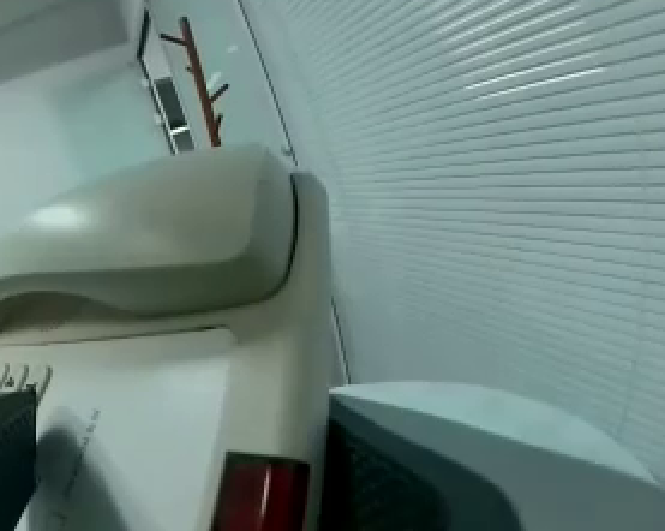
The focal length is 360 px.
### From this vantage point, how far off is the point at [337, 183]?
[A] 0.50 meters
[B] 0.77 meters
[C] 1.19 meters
[C]

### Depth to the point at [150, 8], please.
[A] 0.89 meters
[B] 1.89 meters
[B]

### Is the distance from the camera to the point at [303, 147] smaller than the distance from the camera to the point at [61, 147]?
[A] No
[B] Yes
[B]

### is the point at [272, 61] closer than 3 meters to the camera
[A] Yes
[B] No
[A]

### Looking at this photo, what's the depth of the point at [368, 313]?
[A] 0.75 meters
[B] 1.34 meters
[B]

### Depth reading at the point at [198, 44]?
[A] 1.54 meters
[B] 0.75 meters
[A]

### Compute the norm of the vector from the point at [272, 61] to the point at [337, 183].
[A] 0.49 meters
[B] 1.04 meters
[A]

